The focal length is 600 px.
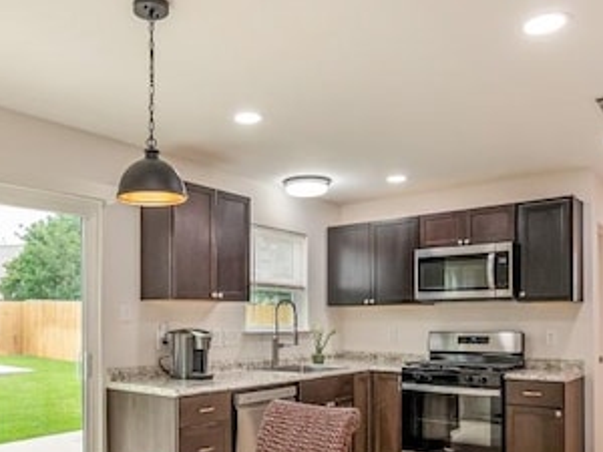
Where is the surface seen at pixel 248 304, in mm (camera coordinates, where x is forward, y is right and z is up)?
(5052, -467, -682)

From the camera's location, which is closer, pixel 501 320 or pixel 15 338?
pixel 15 338

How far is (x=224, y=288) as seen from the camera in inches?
172

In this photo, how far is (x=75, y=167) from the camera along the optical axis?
370 centimetres

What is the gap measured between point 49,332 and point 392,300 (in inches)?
123

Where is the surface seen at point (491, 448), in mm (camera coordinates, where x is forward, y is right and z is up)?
(4446, 1410, -1682)

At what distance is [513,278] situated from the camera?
4.86m

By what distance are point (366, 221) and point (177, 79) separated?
319 cm

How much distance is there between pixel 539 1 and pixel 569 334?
3.22m

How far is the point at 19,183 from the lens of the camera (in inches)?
129

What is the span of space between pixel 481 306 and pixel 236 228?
2309 mm

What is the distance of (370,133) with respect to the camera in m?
4.02

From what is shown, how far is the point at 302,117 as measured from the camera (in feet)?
12.1

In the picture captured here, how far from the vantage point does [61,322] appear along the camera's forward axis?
3.50m

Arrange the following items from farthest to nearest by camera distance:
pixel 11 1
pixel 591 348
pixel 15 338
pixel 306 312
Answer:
1. pixel 306 312
2. pixel 591 348
3. pixel 15 338
4. pixel 11 1

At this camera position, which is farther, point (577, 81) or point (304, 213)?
point (304, 213)

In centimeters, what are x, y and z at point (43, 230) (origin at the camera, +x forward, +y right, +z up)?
(346, -154, -3)

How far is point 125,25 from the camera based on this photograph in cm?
252

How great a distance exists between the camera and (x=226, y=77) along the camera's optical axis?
10.1 feet

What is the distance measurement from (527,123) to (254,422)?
8.19 ft

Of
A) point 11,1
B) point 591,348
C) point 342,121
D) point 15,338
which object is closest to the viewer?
point 11,1

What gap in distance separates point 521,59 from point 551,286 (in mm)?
2295

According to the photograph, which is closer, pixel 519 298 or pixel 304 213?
pixel 519 298
